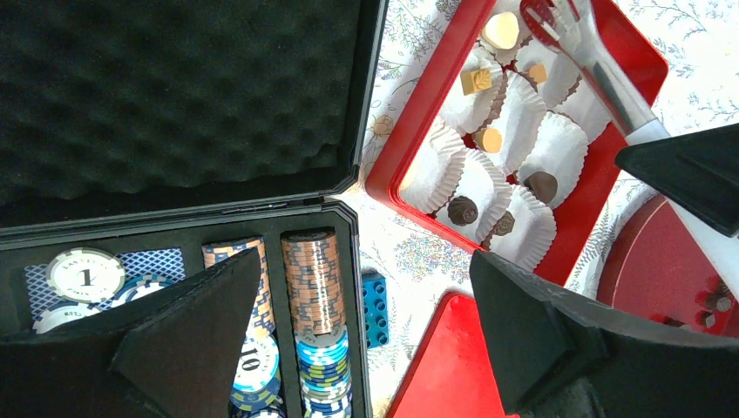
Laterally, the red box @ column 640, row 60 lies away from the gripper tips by 266 mm to the right.
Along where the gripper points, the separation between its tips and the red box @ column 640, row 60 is 268 mm.
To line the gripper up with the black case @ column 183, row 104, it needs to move 103 mm to the left.
